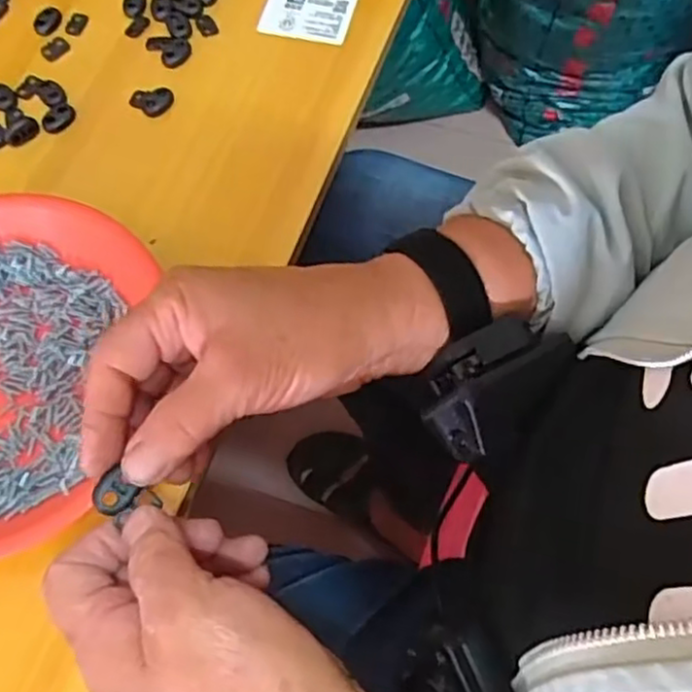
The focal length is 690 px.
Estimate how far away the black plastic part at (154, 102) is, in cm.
43.9
